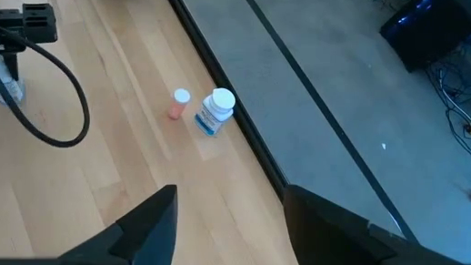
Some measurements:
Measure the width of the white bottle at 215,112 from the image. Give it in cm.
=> approximately 5.0 centimetres
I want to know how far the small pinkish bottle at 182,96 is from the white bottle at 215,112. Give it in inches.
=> approximately 2.4 inches
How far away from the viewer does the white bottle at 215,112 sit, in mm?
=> approximately 479 millimetres
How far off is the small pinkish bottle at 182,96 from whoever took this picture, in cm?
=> approximately 47.8 centimetres
